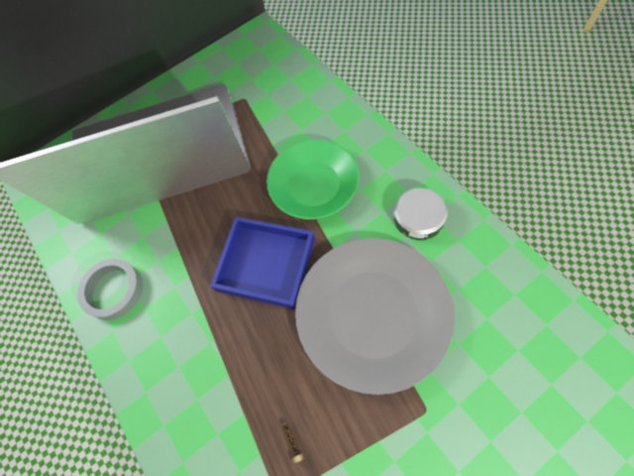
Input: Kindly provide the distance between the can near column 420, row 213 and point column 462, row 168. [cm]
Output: Somewhere around 107.2 centimeters.
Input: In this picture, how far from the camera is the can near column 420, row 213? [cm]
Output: Depth: 67.3 centimeters.
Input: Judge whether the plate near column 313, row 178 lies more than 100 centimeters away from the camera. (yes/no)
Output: No
